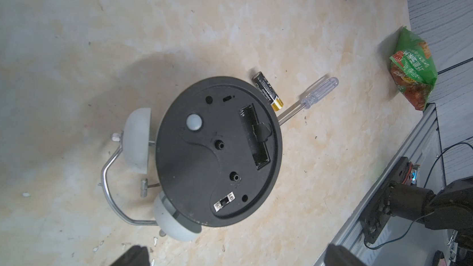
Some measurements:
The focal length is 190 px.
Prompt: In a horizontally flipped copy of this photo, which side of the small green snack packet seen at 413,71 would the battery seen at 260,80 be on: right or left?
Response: right

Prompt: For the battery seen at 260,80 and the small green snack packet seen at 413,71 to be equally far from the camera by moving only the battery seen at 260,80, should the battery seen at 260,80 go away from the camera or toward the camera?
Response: away from the camera

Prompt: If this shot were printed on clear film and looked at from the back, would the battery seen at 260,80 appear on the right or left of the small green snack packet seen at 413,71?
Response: right

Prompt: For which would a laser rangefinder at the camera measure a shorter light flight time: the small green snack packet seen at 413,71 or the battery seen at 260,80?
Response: the battery

